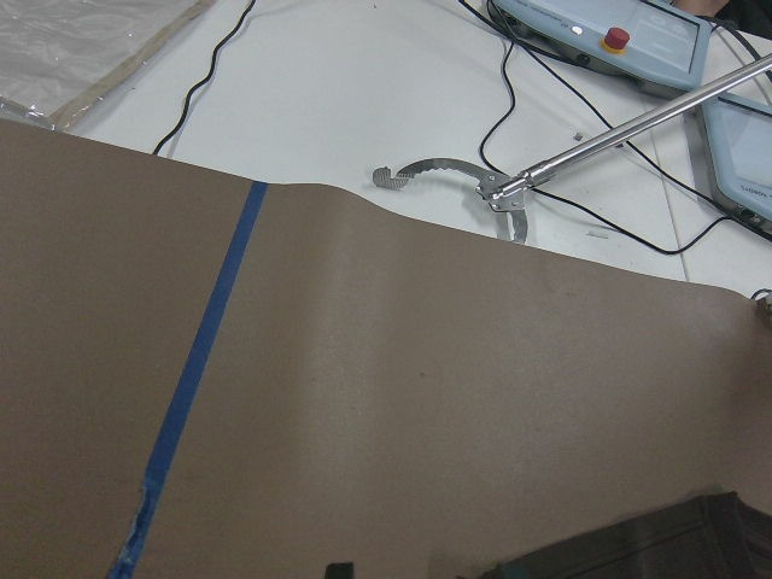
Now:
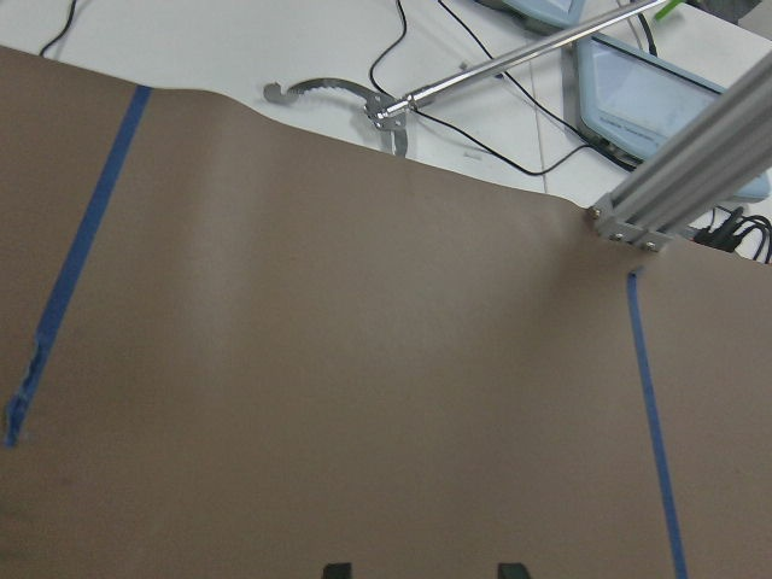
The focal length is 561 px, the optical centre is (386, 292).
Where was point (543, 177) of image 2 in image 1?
[681, 256]
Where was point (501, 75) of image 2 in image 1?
[621, 144]
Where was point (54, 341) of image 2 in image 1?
[163, 487]
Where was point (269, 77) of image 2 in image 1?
[378, 161]
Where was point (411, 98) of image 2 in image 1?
[528, 175]
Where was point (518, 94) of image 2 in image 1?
[641, 164]
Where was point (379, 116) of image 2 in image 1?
[494, 197]
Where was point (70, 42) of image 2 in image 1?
[184, 137]
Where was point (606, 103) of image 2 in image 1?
[744, 169]
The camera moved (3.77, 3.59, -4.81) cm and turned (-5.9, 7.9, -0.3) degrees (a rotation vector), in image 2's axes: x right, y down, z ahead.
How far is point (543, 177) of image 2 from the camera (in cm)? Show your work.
Same point in image 1: (681, 256)
Lens distortion: small
With the camera's turn undone = (681, 256) rotated by (5.9, -7.9, 0.3) degrees = (591, 203)
Disparity in x = 591 − 543 = 48 px
Pixels from centre = 591 − 386 = 205 px
Depth = (focal length × move right − pixels from centre × move ahead) ÷ disparity = (561 × 3.77 − 205 × (-4.81)) ÷ 48 = (2114.97 − (-986.05)) ÷ 48 = 3101.02 ÷ 48 = 64.6 cm
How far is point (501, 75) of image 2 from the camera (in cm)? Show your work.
Same point in image 1: (621, 144)
Lens distortion: small
With the camera's turn undone = (621, 144) rotated by (5.9, -7.9, 0.3) degrees = (541, 90)
Disparity in x = 541 − 501 = 40 px
Pixels from centre = 541 − 386 = 155 px
Depth = (focal length × move right − pixels from centre × move ahead) ÷ disparity = (561 × 3.77 − 155 × (-4.81)) ÷ 40 = (2114.97 − (-745.55)) ÷ 40 = 2860.52 ÷ 40 = 71.5 cm
